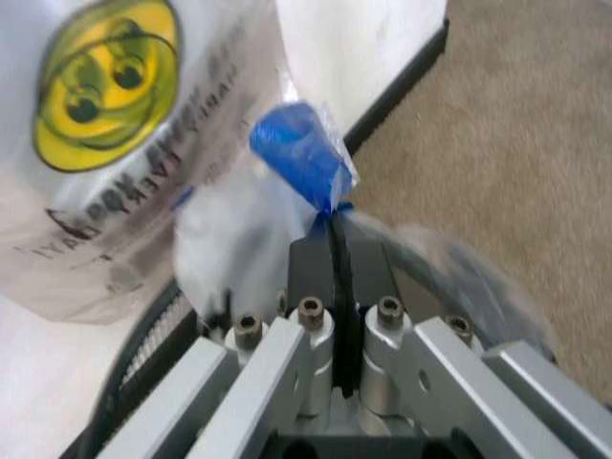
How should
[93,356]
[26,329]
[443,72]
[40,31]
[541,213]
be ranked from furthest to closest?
[443,72]
[541,213]
[93,356]
[26,329]
[40,31]

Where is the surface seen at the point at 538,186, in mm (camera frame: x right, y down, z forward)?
(388, -57, 512)

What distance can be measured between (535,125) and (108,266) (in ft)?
2.21

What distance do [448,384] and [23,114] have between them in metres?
0.26

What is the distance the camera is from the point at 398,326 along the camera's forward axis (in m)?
0.09

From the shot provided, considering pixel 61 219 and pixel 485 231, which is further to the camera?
pixel 485 231

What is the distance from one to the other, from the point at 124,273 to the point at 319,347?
11.32 inches

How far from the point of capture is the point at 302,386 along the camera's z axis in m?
0.08

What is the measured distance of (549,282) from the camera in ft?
1.51

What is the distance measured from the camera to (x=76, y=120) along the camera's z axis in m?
0.22

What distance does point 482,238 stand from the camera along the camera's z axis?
1.648ft

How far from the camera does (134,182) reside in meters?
0.26

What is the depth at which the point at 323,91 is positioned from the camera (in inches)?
17.97

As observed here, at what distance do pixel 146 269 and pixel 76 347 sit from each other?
0.14 meters

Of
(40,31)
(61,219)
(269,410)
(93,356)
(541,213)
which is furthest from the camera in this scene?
(541,213)

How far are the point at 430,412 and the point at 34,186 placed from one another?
27.4 cm

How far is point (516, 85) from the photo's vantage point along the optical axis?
1.923ft

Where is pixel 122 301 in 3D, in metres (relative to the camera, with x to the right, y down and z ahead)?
(-0.196, 0.056, 0.332)

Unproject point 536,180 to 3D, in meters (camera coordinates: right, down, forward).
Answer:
(0.388, -0.066, 0.517)

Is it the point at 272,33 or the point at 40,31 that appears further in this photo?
the point at 272,33

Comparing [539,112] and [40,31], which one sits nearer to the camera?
[40,31]

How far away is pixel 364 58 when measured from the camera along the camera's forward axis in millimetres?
487

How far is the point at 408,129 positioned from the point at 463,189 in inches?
5.23
